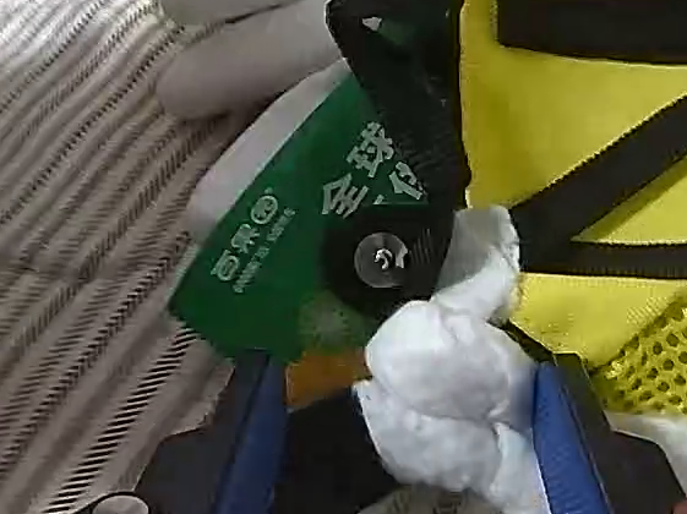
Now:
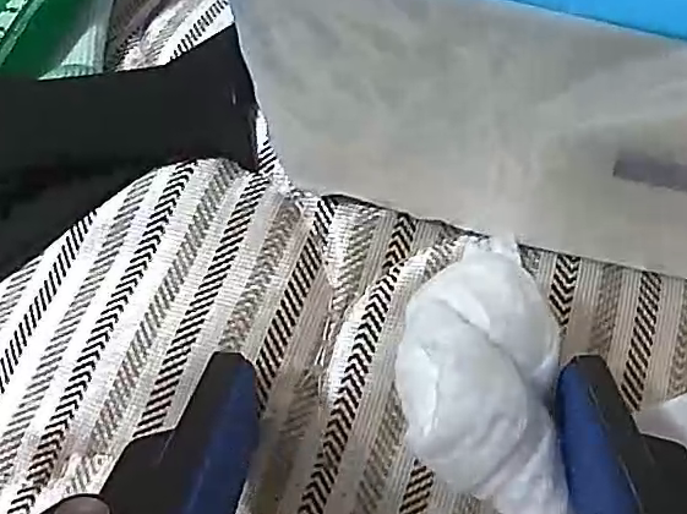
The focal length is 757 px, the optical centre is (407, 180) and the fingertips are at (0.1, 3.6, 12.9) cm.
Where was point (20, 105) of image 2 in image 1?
[547, 232]
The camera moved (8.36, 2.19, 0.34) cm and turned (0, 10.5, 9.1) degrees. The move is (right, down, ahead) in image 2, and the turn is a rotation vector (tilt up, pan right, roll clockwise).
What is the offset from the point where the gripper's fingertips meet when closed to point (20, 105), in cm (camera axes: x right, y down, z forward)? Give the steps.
In image 1: (547, 232)
Lens distortion: too large to triangulate
Depth ~ 14.2 cm
Right of the camera ~ -8.0 cm
Down from the camera ~ -1.5 cm
From the fingertips = (right, down, depth) - fingertips = (-8.0, -1.5, 14.2) - (0.1, 3.6, 12.9) = (-8.1, -5.1, 1.3) cm
Between the fingers? no
